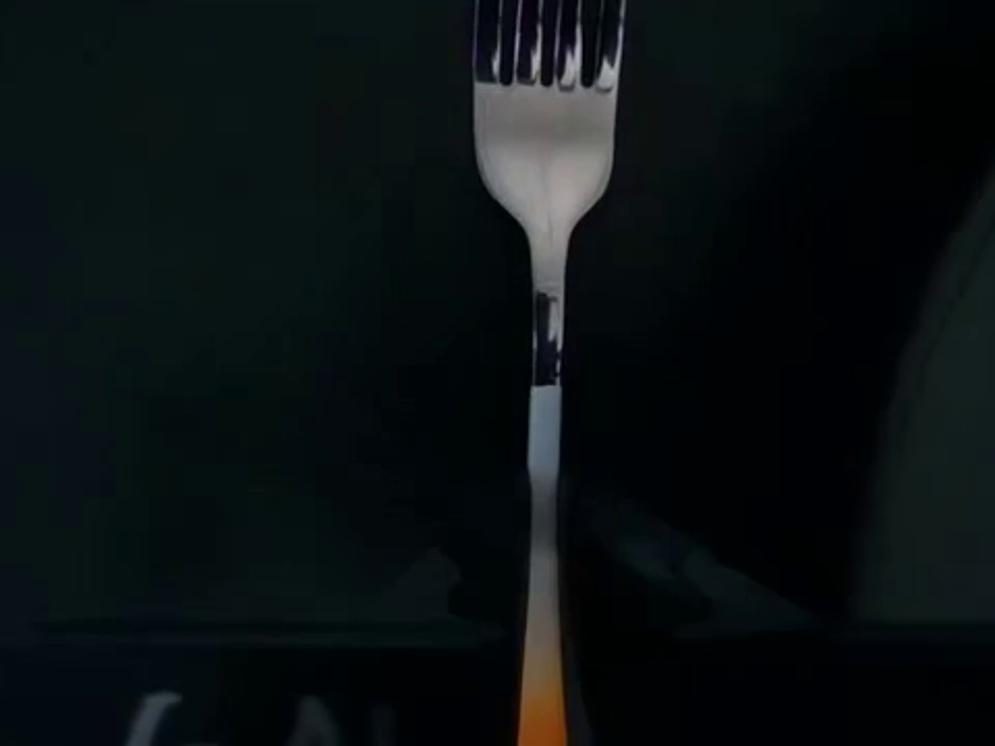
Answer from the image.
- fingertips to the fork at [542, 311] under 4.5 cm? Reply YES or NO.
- YES
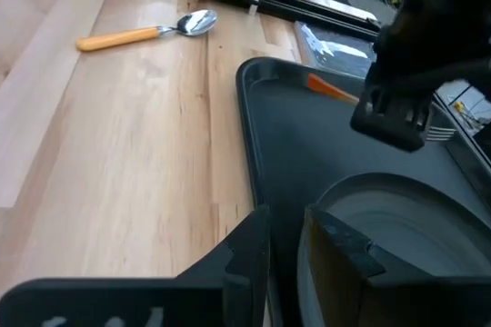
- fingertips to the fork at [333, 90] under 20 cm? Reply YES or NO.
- NO
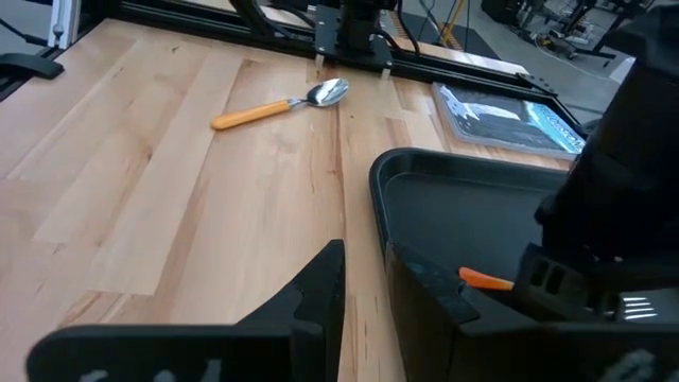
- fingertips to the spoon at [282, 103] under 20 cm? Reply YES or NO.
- NO
